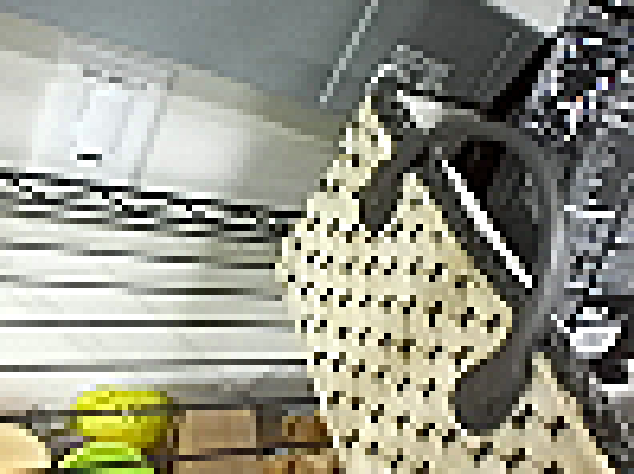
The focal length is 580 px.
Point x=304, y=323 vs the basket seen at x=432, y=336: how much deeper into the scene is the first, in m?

0.101 meters

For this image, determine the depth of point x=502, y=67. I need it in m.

0.501 meters

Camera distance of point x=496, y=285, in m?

0.275 meters

